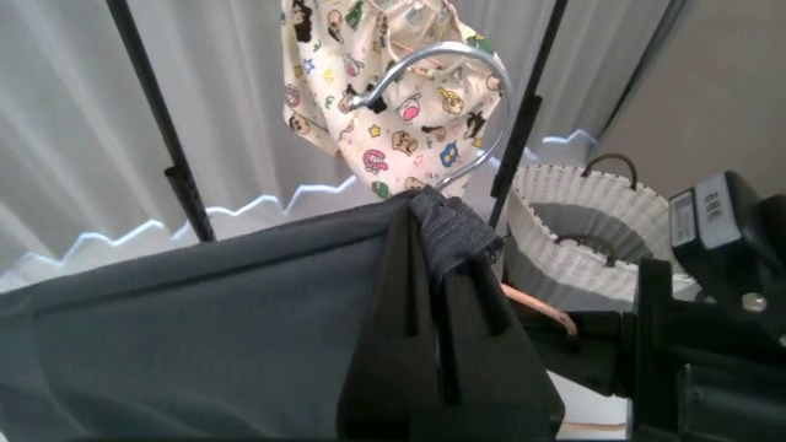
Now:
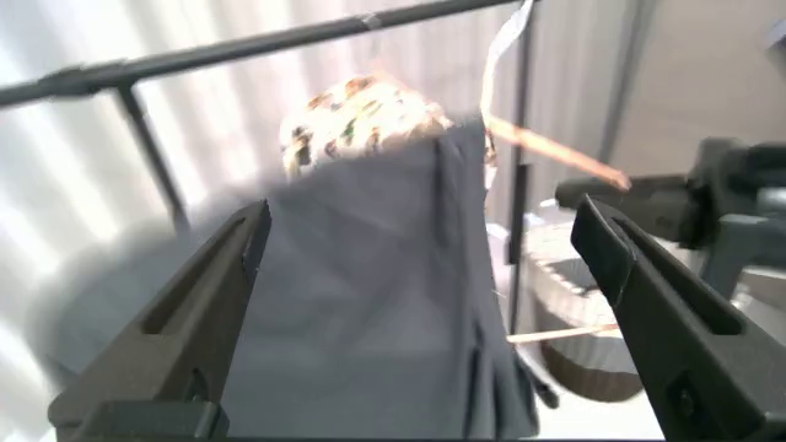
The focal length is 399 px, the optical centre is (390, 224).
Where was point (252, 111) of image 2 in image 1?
out of view
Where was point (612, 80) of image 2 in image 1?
[658, 20]
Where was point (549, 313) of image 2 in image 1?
[519, 252]
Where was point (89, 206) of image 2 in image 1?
[52, 38]
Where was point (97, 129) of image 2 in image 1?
out of view
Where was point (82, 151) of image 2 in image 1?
out of view
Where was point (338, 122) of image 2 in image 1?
[346, 0]
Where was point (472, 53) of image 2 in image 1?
out of view
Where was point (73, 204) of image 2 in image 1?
[32, 31]
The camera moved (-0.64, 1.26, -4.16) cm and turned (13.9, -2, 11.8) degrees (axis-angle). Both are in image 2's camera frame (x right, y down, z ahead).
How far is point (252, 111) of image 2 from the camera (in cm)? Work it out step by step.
Same point in image 1: out of view, so can't triangulate
Depth: about 120.4 cm
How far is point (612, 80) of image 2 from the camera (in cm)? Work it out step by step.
Same point in image 1: (658, 20)
Lens distortion: small
Corrected for the turn = (658, 20) rotated by (-13.9, 2, -11.8) degrees = (616, 81)
Parallax in x = 616 - 612 = 4 px, too small to triangulate
Depth: about 183.9 cm
